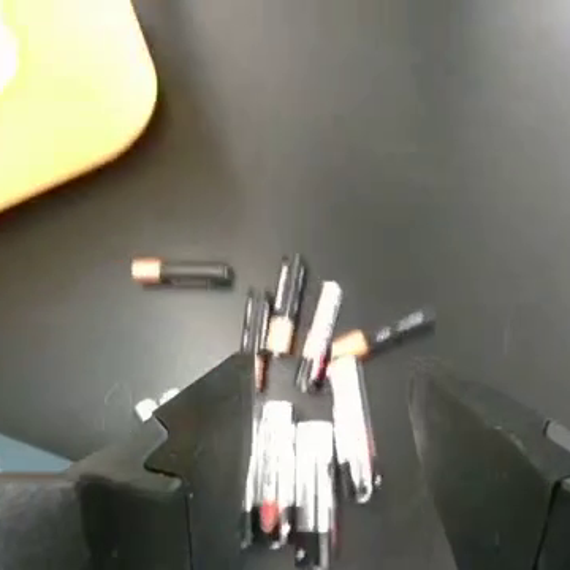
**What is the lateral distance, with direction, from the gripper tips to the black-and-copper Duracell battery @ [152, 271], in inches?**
2.8in to the left

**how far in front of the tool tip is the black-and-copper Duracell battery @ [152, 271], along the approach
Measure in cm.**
12.1cm

